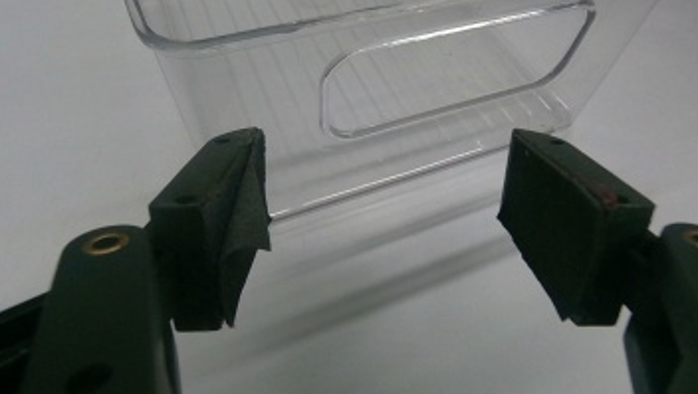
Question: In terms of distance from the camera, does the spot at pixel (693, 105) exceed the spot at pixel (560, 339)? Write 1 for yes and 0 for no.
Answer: 1

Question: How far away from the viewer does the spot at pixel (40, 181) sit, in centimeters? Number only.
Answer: 16.0

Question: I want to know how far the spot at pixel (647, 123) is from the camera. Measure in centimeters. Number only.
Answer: 19.3

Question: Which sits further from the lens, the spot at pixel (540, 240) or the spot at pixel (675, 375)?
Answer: spot at pixel (540, 240)

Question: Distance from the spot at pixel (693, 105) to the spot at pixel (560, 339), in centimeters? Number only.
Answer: 14.8

